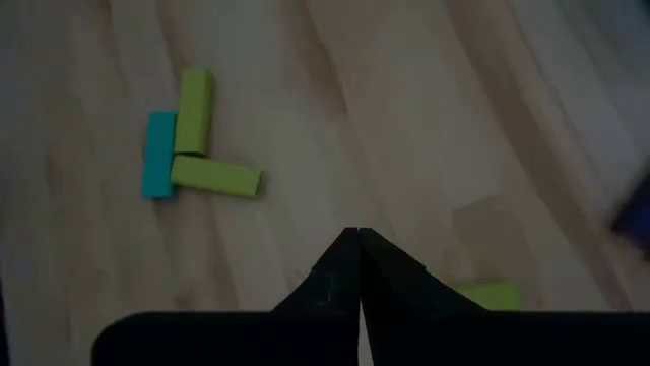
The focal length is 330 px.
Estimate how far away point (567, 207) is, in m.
0.248
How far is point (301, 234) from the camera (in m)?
0.265
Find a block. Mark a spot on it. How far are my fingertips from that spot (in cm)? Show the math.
Where the fingertips would meet: at (359, 241), depth ≈ 10.9 cm
Block: at (199, 173), depth ≈ 26.9 cm
Forward = object depth - fingertip depth = 26.9 - 10.9 = 16.0 cm
Right of the fingertips ≈ -11.5 cm
Down from the fingertips ≈ -2.8 cm
Straight-line distance = √(forward² + right² + down²) = √(16.0² + (-11.5)² + (-2.8)²) = 19.9 cm
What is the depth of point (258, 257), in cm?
26.5
